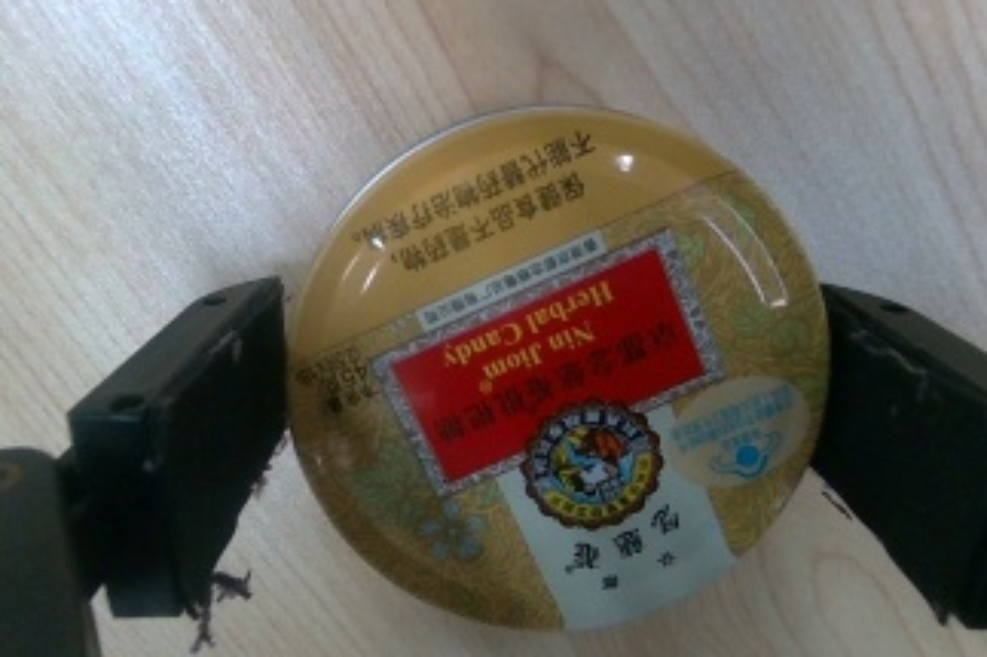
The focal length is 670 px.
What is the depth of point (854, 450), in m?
0.081
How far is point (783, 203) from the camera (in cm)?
10.4
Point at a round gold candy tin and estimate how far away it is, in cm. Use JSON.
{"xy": [560, 343], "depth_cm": 8.0}
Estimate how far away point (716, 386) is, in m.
0.083
